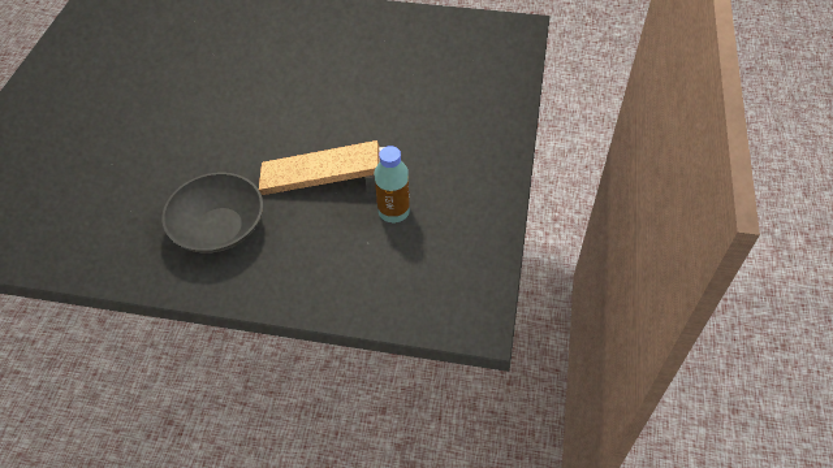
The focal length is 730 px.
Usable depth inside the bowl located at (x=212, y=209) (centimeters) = 3.9 cm
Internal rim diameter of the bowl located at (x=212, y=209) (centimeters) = 14.1 cm
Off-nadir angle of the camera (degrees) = 37°
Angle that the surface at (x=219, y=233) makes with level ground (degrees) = 0°
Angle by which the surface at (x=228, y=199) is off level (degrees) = 36°
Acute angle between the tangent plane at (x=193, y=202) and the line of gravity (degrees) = 48°
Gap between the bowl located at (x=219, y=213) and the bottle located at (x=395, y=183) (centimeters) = 17.0 cm
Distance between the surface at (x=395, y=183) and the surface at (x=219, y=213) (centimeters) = 29.1 cm
